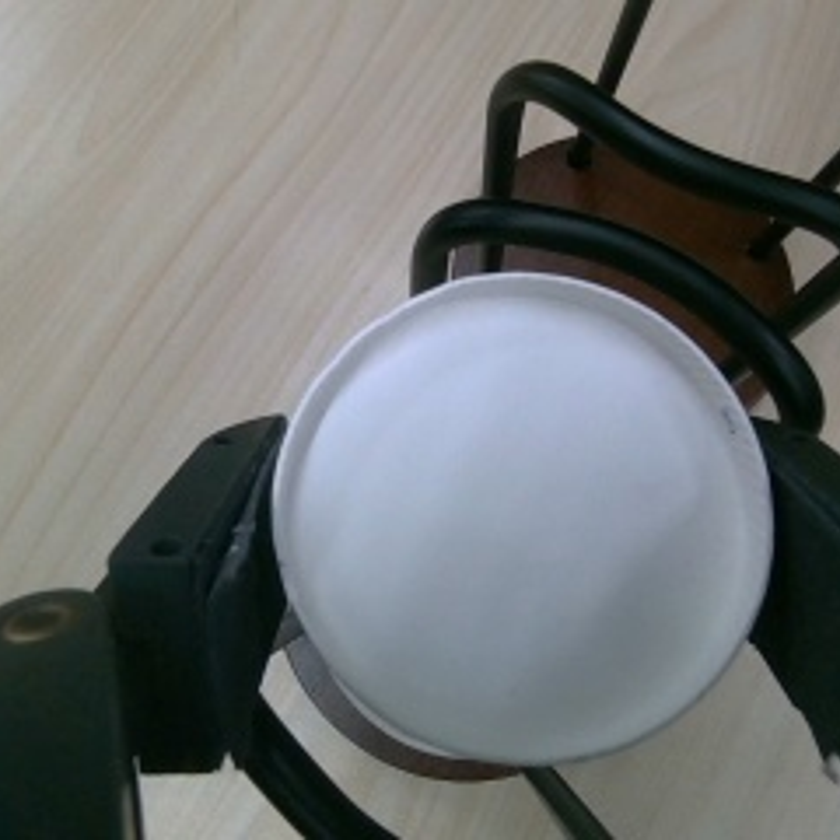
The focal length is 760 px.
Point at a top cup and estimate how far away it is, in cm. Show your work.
Position in the image: (523, 526)
Edge pixels: (396, 308), (650, 731)
Apparent span = √((650 − 396)² + (731 − 308)²) = 493 px
Actual span ≈ 5.1 cm
Depth = focal length × actual span / apparent span = 760 × 5.1 / 493 = 7.9 cm
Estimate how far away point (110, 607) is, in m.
0.068
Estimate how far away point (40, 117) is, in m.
0.258
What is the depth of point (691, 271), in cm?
10.5
